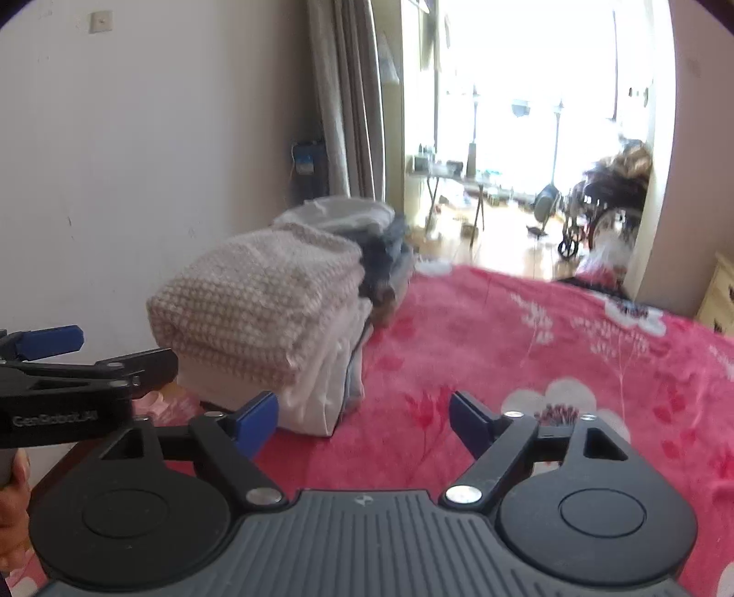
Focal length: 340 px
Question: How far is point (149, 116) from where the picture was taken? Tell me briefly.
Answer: Its depth is about 0.82 m.

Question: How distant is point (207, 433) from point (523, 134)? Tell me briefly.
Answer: Just about 3.38 m.

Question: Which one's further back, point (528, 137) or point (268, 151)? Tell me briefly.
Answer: Point (528, 137) sits farther back.

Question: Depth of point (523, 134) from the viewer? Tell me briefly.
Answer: Looks like 2.61 m.

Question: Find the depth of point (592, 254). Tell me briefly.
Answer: 1.67 m from the camera.

